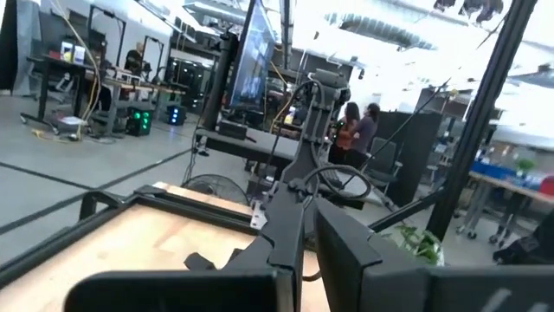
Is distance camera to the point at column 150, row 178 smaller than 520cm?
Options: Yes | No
Yes
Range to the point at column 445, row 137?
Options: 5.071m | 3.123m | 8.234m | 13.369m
5.071m
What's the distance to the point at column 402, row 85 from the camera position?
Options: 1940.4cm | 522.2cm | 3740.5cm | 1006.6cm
522.2cm
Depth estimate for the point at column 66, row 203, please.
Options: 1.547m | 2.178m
2.178m
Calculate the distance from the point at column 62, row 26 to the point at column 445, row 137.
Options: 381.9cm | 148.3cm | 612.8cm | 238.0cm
612.8cm
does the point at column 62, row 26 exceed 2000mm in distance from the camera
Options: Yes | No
Yes
